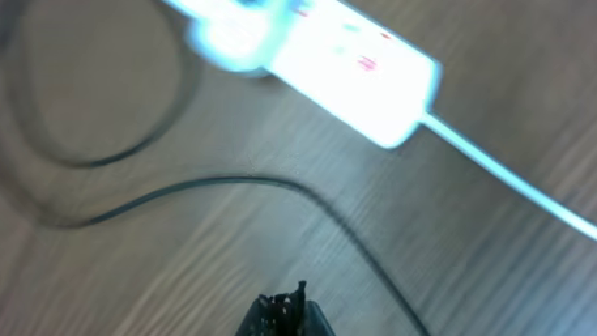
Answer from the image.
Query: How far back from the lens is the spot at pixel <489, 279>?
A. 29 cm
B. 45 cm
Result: A. 29 cm
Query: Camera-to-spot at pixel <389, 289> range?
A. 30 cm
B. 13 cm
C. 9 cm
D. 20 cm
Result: A. 30 cm
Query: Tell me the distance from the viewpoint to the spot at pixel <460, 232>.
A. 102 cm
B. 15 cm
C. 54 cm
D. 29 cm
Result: D. 29 cm
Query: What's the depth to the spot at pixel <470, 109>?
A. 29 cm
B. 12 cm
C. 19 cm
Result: A. 29 cm
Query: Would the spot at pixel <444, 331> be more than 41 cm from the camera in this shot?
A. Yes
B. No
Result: B. No
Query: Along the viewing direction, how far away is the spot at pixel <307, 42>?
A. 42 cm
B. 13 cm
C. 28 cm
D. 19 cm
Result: C. 28 cm
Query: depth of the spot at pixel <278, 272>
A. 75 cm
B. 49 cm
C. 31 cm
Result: C. 31 cm
